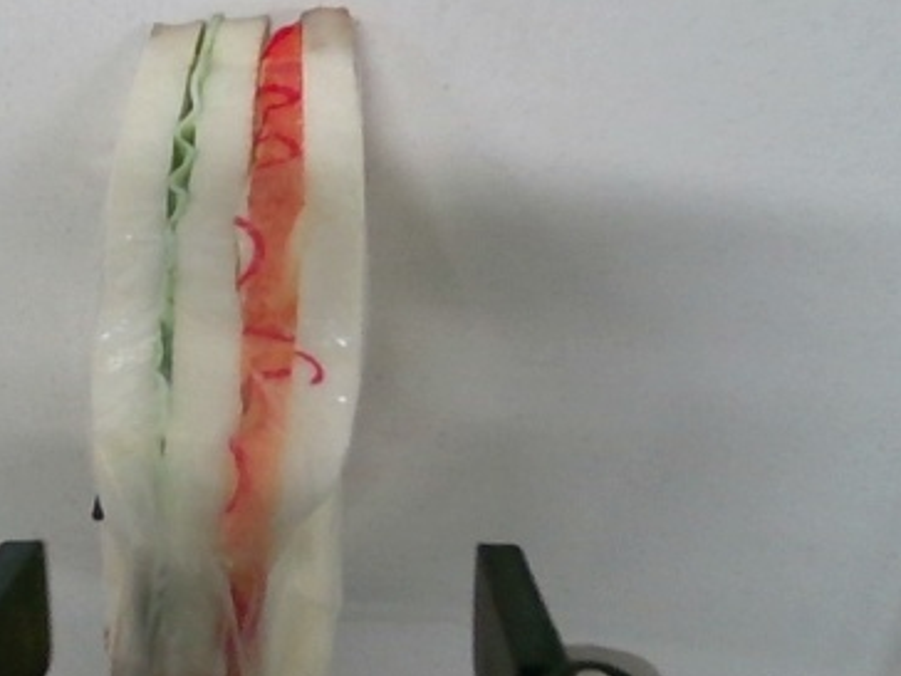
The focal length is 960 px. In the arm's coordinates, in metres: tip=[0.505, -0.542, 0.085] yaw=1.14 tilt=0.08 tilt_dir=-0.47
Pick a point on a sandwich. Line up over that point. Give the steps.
Sandwich: at (226, 404)
Going straight down, the gripper lands at: (270, 552)
Offset right in the image ≈ -0.007 m
Offset up in the image ≈ 0.025 m
Image right, in the arm's axes = (cos(yaw), sin(yaw)) = (cos(1.14), sin(1.14)) = (0.418, 0.909)
Image up, in the arm's axes = (-sin(yaw), cos(yaw)) = (-0.909, 0.418)
Move = offset right · image right + offset up · image up = -0.007 · (0.418, 0.909) + 0.025 · (-0.909, 0.418) = (-0.026, 0.004) m
New position = tip + move = (0.505, -0.542) + (-0.026, 0.004) = (0.479, -0.538) m
Distance to move = √((-0.026)² + 0.004²) = 0.026 m
Lined up before moving (within 0.02 m)? 0.026 ≥ 0.02, so no
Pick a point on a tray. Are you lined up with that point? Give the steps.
Tray: at (731, 231)
Going straight down, the gripper lands at: (270, 552)
Offset right in the image ≈ 0.107 m
Offset up in the image ≈ 0.042 m
Image right, in the arm's axes = (cos(yaw), sin(yaw)) = (cos(1.14), sin(1.14)) = (0.418, 0.909)
Image up, in the arm's axes = (-sin(yaw), cos(yaw)) = (-0.909, 0.418)
Move = offset right · image right + offset up · image up = 0.107 · (0.418, 0.909) + 0.042 · (-0.909, 0.418) = (0.007, 0.115) m
New position = tip + move = (0.505, -0.542) + (0.007, 0.115) = (0.512, -0.427) m
Distance to move = √(0.007² + 0.115²) = 0.115 m
Lined up (within 0.02 m)? 0.115 ≥ 0.02, so no
